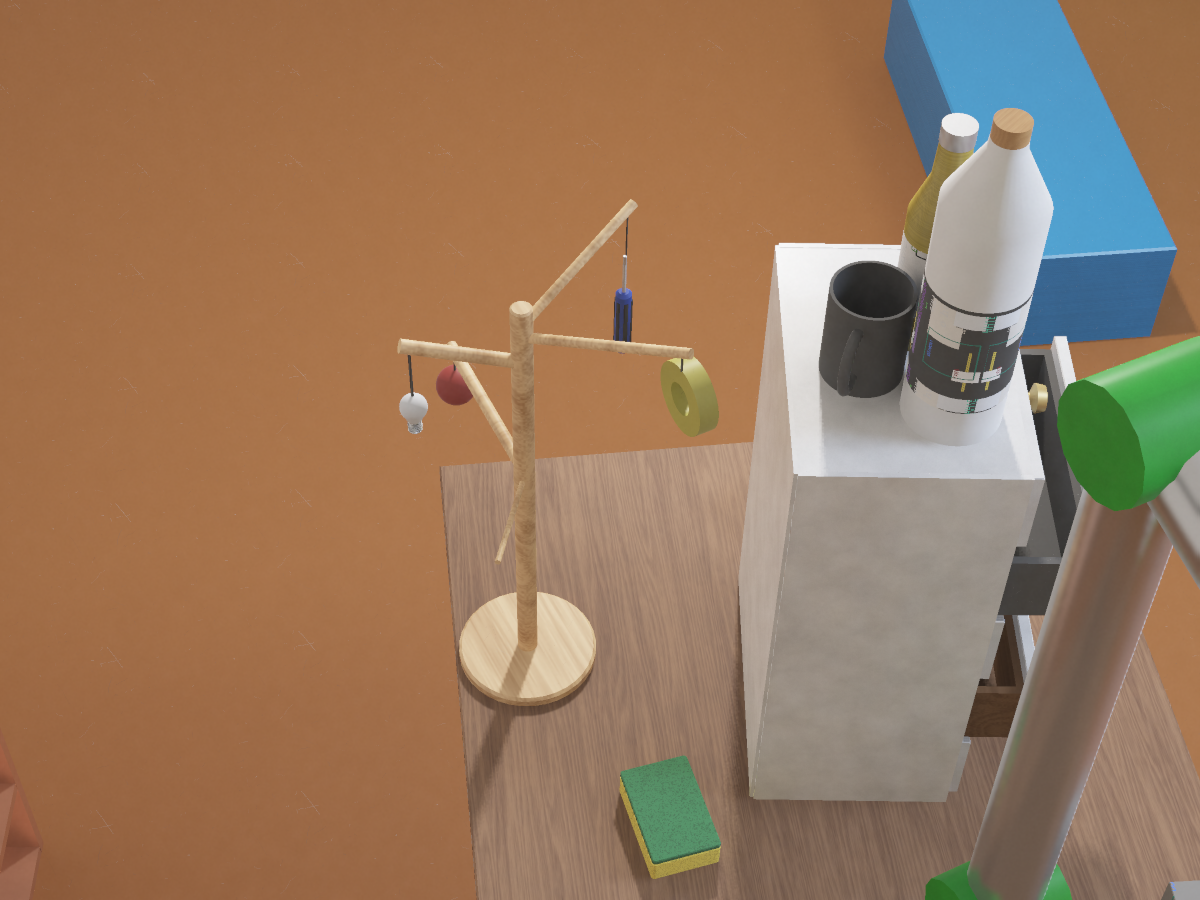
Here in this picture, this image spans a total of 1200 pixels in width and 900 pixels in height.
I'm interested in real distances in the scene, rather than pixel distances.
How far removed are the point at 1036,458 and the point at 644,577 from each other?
0.637 meters

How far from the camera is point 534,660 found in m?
2.071

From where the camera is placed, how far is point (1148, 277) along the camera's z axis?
342.9 centimetres

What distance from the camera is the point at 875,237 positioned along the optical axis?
3.721 m

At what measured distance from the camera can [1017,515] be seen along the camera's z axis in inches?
64.61

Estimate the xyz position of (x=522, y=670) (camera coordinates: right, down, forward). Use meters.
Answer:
(-0.083, 0.236, 2.062)

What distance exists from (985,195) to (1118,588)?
1.063 feet

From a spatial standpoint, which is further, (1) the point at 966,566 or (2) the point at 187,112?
(2) the point at 187,112

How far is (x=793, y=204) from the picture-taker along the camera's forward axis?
3.783 meters

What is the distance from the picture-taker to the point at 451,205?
376.5 centimetres

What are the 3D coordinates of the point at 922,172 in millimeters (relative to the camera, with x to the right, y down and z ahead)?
(646, -556, 3856)

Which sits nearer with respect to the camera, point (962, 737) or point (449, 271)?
point (962, 737)

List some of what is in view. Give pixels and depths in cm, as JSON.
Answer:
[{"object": "ball", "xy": [452, 387], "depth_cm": 198.6}]

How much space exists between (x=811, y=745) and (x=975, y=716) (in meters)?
0.162

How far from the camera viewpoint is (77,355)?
136.61 inches

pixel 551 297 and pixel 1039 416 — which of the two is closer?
pixel 551 297

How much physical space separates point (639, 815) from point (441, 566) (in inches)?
50.53

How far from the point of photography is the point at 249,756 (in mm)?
2903
